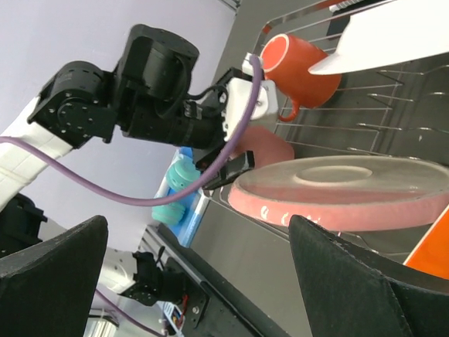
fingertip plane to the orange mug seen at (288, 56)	30.6cm
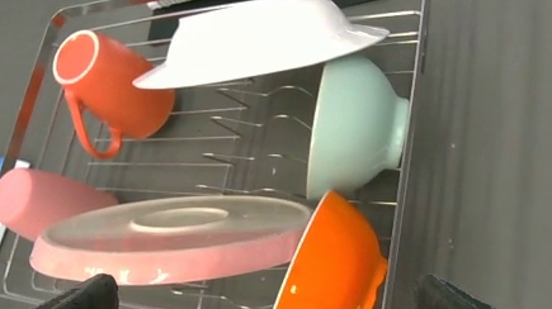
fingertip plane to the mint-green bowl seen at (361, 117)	18.6cm
